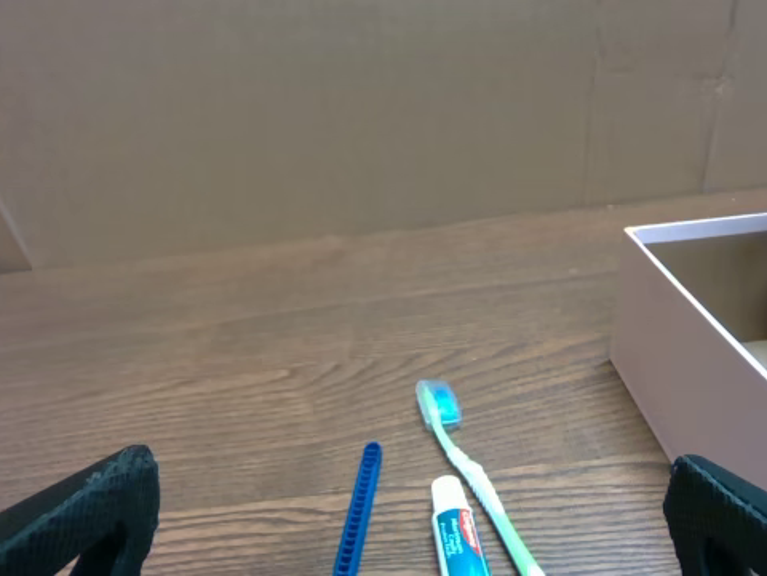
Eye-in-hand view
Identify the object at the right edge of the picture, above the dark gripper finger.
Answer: It is an open box with pale pinkish sides and a white rim.
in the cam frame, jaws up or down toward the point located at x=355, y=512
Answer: down
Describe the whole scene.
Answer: A few toiletry items, including a toothbrush and a small tube of toothpaste, lie on a brown wood-grain surface beside a slim blue object. An open box stands to the right, a plain brownish panel fills the background, and two dark gripper fingers reach in from the lower corners.
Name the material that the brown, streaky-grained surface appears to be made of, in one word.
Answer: Wood
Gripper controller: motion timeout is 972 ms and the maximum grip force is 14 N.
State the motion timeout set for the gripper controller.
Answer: 972 ms
